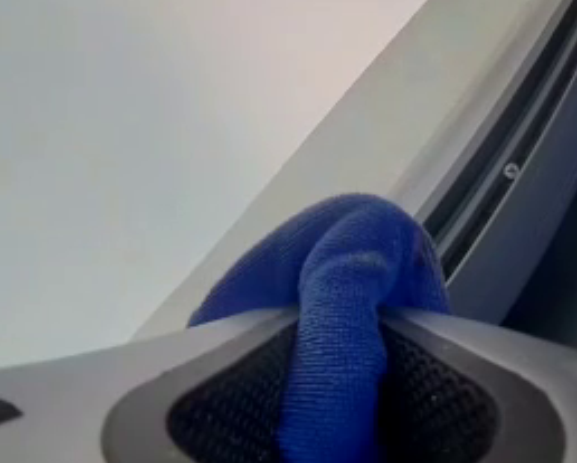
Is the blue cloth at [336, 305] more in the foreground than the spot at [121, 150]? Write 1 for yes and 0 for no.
1
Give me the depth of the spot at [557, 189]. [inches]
Around 4.5 in.
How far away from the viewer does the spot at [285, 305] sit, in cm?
That's 11.7 cm.
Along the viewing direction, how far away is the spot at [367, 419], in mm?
About 91 mm from the camera.
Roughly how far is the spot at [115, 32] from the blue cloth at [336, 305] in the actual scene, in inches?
7.2 in
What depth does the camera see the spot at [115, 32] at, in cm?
Looks like 16.2 cm.
